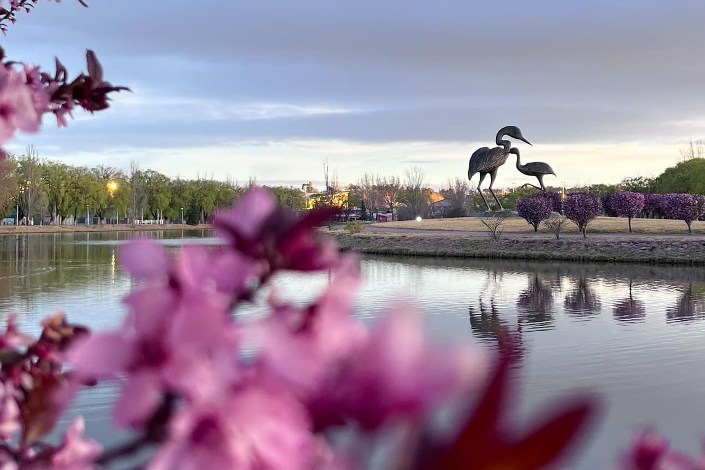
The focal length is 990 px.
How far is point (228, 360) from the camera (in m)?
0.206
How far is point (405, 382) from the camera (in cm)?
20.2
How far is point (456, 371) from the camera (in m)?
0.202
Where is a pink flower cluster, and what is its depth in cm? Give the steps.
Position in the image: (261, 371)
Edges: (130, 314), (419, 418)
Size in pixels = sqrt((419 - 130)^2 + (418 - 314)^2) = 307 px
Actual size: about 6.4 cm
Depth = focal length * actual size / size in pixels = 990 * 6.4 / 307 = 20.6 cm
